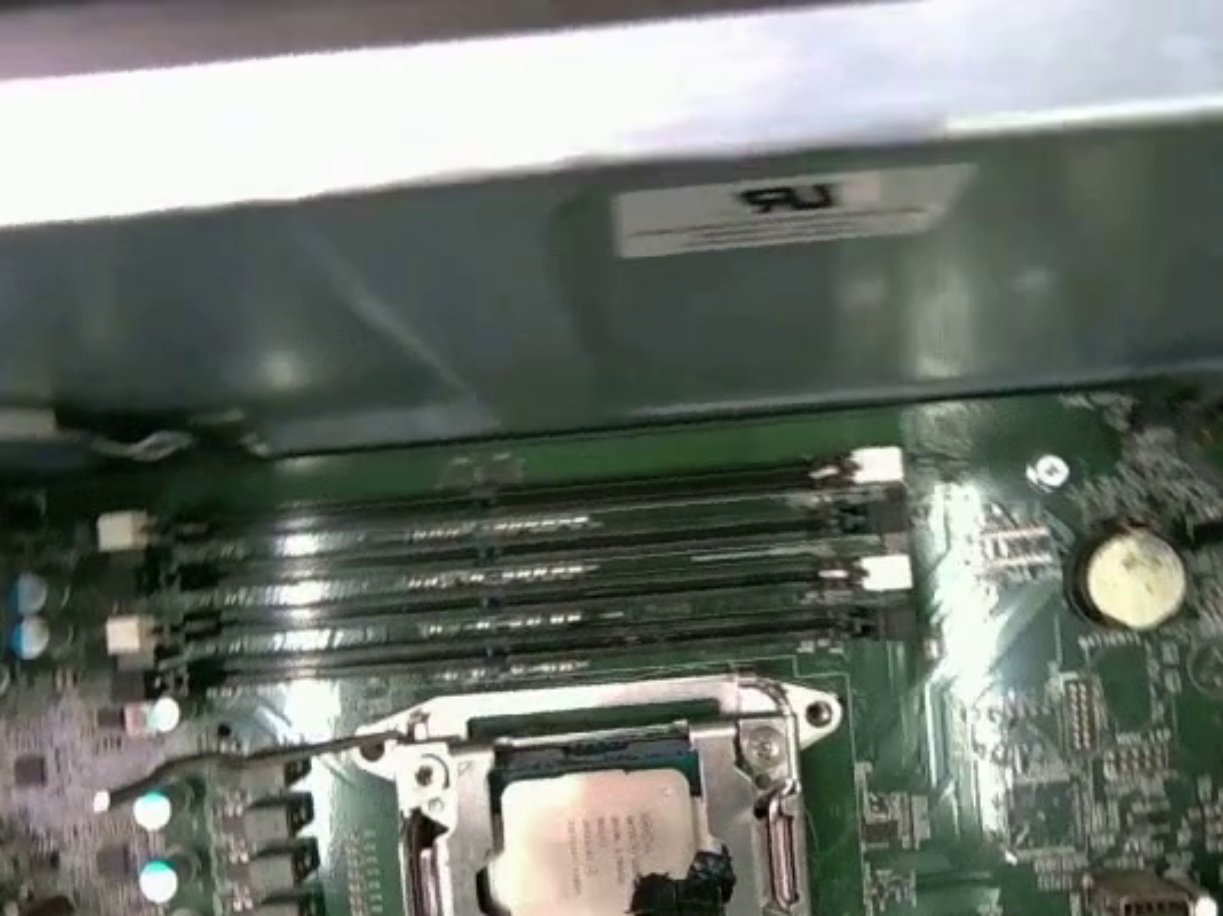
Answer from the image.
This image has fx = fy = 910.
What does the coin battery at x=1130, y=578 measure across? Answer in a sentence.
I'd put it at 0.9 in.
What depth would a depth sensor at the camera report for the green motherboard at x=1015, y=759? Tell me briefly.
Roughly 7.5 in.
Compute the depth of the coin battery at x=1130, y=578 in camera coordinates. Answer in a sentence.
Its depth is about 7.3 in.
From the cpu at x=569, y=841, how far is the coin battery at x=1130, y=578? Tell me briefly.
Roughly 5.0 in in a straight line.
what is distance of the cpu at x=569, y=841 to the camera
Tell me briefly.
Around 7.3 in.
